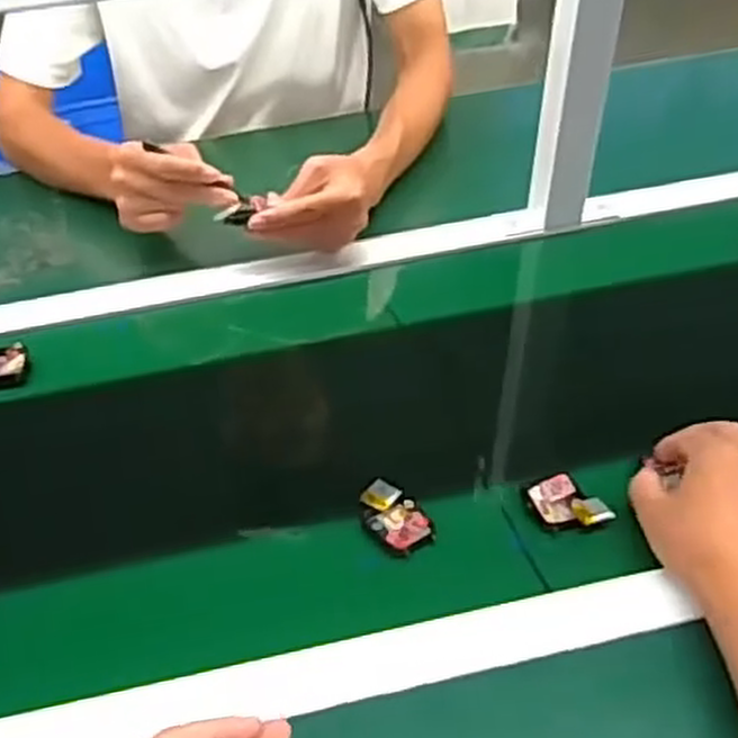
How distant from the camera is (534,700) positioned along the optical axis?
1.635 ft

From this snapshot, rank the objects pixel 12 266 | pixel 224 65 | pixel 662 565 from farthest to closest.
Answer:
pixel 224 65 → pixel 12 266 → pixel 662 565

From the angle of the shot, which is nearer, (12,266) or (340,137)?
(12,266)

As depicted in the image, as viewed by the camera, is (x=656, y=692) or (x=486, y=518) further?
(x=486, y=518)

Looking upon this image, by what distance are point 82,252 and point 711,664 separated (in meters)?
0.67

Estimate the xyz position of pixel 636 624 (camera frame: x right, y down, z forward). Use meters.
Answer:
(0.155, 0.149, 0.516)

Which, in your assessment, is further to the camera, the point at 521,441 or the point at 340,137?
the point at 340,137

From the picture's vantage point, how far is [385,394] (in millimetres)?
1198

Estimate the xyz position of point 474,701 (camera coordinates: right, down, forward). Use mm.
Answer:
(61, 192, 497)

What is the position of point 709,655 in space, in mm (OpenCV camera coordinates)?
(189, 160, 495)

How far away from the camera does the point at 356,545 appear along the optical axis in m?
0.57

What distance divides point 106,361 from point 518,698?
0.47m

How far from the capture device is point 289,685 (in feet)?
1.61

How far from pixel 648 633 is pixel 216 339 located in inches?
20.00

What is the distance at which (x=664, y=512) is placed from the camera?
1.796 ft

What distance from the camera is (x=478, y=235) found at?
2.822 feet

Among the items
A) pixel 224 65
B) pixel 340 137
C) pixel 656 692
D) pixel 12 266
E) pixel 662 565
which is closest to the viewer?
pixel 656 692

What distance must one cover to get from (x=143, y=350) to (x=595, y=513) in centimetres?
45.0

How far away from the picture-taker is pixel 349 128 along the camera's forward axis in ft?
3.76

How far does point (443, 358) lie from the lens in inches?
45.57

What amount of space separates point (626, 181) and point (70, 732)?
7.082ft

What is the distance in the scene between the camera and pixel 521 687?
0.50 metres

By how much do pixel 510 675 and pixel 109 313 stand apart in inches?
18.93
